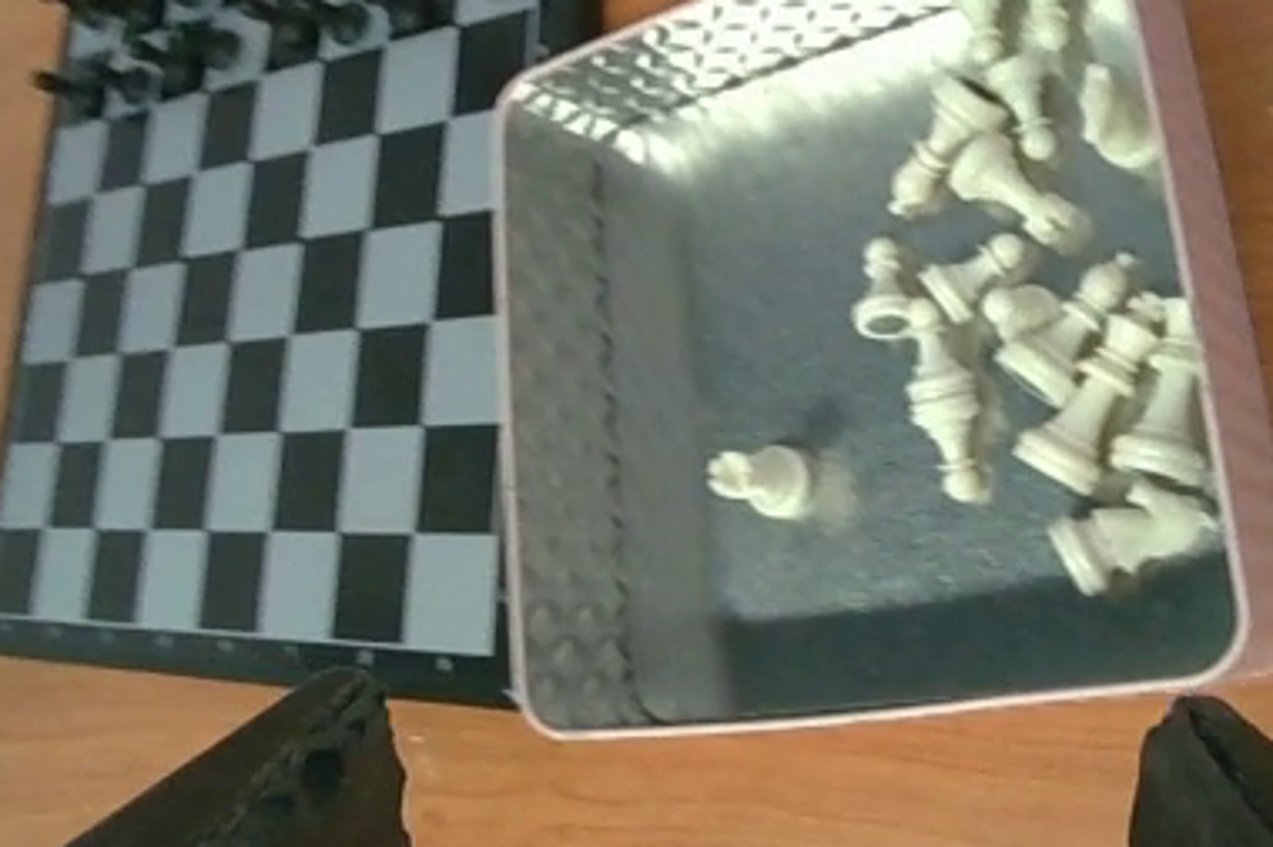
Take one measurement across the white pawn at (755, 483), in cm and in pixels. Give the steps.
Actual size ≈ 2.7 cm
Opposite edges: (708, 483), (812, 483)
Size in the image = 812 − 708 = 104 px
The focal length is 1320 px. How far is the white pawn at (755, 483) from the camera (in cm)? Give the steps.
Depth = focal length × actual size ÷ size in the image = 1320 × 2.7 ÷ 104 = 34.3 cm
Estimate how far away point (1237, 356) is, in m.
0.268
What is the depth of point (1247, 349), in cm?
27.6
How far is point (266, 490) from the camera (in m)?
0.419
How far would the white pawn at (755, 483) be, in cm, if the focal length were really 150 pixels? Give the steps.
Depth = focal length × actual size ÷ size in the image = 150 × 2.7 ÷ 104 = 3.9 cm
